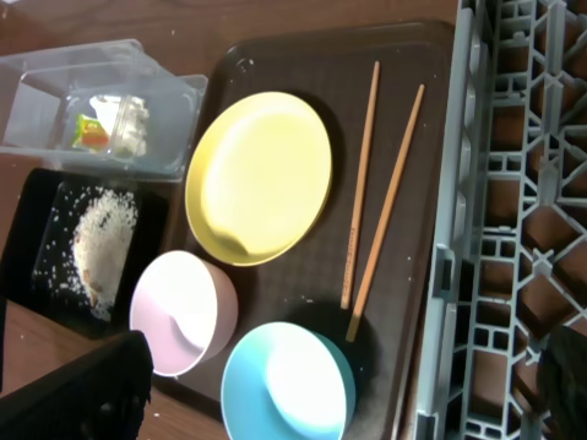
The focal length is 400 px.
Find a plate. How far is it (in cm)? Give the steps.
Location: (260, 172)
Endpoints: (218, 259), (298, 99)
Size in the image = sqrt((298 - 218)^2 + (259 - 99)^2) = 179 px
Physical size ≈ 18.5 cm
Depth = focal length * physical size / size in the image = 400 * 18.5 / 179 = 41.3 cm
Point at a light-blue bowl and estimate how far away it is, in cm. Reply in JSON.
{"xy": [287, 390], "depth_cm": 36.4}
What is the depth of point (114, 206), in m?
0.525
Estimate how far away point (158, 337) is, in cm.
41.8
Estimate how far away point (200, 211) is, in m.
0.443
